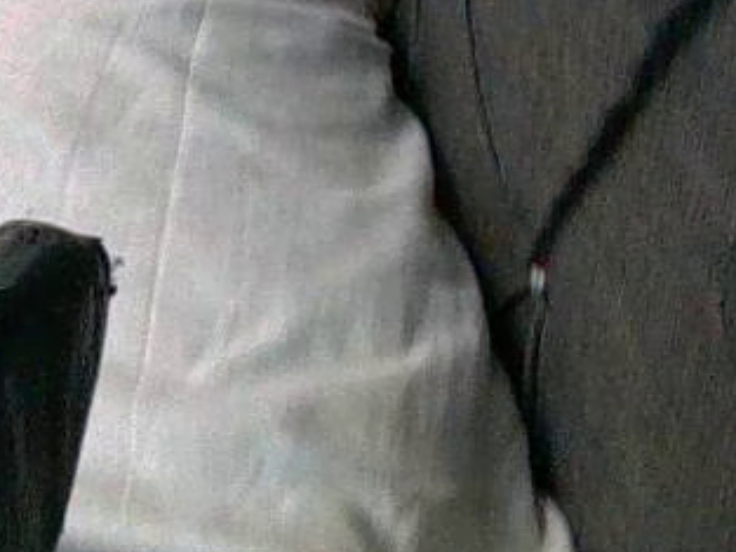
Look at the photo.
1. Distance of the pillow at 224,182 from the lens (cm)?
30.7
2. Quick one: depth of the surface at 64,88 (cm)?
33.9
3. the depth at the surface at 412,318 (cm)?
26.1
